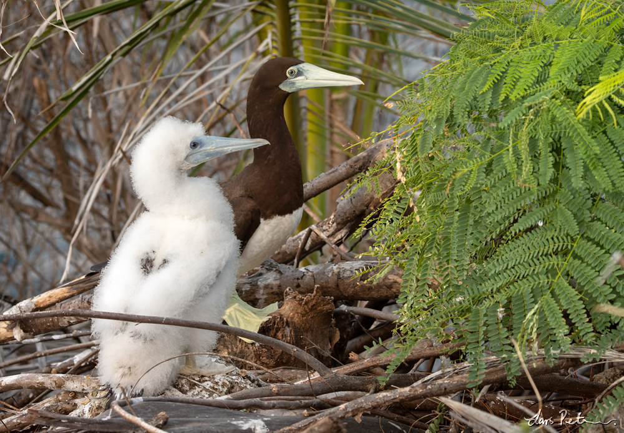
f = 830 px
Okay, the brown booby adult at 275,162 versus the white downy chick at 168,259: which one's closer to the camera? the white downy chick
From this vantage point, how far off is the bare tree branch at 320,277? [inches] 59.4 inches
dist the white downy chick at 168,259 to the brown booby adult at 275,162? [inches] 18.4 inches
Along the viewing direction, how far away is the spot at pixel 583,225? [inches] 37.8 inches
